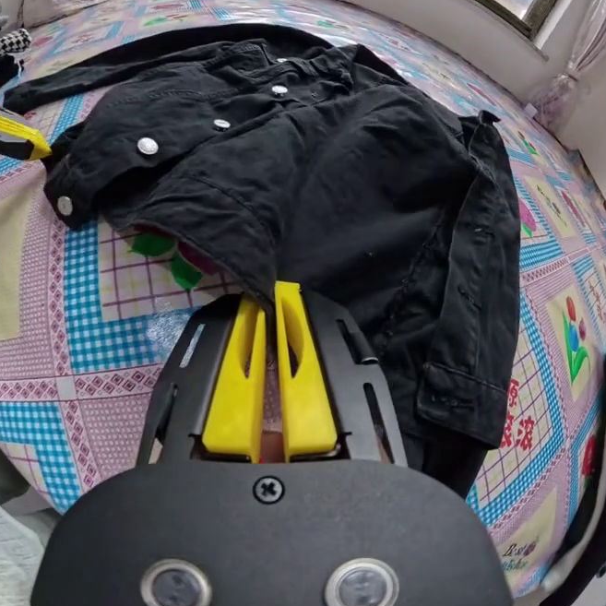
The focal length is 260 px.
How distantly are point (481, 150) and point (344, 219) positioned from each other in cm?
27.5

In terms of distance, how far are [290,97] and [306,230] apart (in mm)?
217

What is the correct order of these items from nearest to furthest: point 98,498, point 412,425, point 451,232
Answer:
point 98,498 < point 412,425 < point 451,232

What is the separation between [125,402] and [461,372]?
0.822 ft

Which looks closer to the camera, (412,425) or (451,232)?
(412,425)

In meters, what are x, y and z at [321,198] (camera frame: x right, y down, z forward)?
(0.017, -0.090, 0.213)

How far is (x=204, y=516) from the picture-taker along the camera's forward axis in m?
0.039

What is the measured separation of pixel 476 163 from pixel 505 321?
190 millimetres

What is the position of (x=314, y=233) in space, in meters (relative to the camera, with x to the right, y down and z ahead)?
(0.010, -0.056, 0.205)

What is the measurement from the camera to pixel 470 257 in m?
0.230

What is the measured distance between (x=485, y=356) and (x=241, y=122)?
1.073 feet

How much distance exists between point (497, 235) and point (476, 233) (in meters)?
0.028

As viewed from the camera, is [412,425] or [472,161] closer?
[412,425]

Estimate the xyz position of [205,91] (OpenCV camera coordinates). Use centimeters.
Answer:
(-11.4, -26.0, 23.9)

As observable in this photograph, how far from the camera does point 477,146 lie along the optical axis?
0.947 ft

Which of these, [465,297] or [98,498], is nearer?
[98,498]

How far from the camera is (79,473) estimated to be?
12.3 cm

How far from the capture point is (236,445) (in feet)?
0.195

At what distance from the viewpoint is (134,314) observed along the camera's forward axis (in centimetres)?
16.9

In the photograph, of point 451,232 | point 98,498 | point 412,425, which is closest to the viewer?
point 98,498

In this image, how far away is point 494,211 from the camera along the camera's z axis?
0.250 meters

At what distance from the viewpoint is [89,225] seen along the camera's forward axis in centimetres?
17.5

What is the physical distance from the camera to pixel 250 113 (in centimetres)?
24.2
